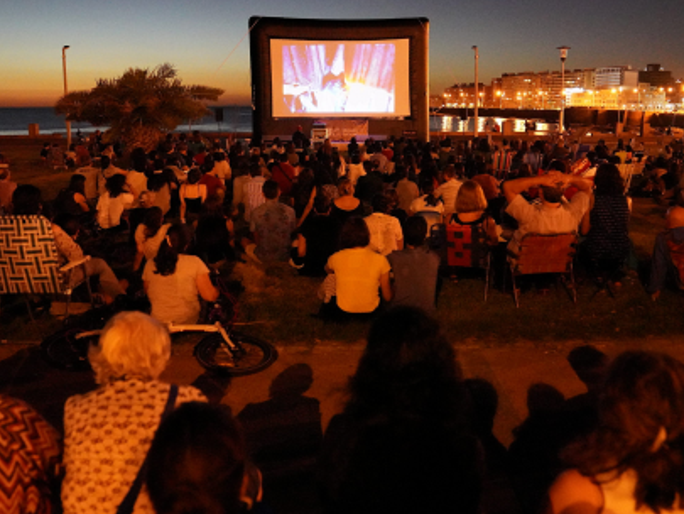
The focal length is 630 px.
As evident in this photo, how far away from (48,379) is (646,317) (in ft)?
16.6

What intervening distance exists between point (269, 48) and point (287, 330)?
18.5 m

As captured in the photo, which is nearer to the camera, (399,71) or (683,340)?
(683,340)

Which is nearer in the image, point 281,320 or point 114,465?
point 114,465

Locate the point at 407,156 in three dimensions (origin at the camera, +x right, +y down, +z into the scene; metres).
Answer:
(1.34, -2.03, 12.60)

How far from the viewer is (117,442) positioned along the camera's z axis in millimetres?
2059

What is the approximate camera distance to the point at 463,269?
23.0 ft

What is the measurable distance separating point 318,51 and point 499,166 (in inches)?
417

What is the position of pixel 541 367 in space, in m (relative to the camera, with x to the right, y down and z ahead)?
(1.52, 0.84, 4.75)

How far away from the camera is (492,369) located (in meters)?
4.76

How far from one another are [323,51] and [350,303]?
62.8 feet

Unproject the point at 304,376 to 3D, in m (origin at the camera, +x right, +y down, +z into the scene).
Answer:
(-0.27, 0.88, 4.75)

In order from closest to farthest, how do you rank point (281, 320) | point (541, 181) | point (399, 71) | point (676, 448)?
point (676, 448) → point (281, 320) → point (541, 181) → point (399, 71)

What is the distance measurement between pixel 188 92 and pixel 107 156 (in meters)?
7.49

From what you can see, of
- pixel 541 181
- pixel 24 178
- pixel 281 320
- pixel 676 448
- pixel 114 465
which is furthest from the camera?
pixel 24 178

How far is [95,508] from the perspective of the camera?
207cm

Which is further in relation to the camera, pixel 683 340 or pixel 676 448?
pixel 683 340

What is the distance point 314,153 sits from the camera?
52.7ft

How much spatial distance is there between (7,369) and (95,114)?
16508 millimetres

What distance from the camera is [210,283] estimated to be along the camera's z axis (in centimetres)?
471

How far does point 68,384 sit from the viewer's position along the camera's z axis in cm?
474

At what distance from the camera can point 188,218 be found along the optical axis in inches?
346

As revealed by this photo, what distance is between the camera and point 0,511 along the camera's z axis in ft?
6.90
